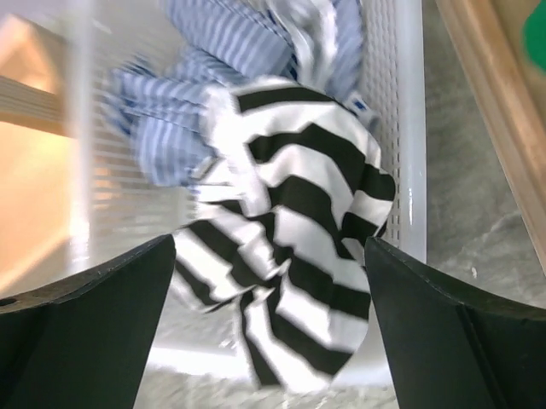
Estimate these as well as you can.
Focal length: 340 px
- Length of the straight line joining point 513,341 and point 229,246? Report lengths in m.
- Somewhere around 0.200 m.
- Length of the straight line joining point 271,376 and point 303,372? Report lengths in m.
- Somewhere around 0.023 m.
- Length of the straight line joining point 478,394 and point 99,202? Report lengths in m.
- Somewhere around 0.289 m.
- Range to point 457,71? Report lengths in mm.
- Its depth is about 297 mm.
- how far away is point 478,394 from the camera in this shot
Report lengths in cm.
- Approximately 6.8 cm.
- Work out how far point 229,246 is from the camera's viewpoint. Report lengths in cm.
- 24.0 cm.
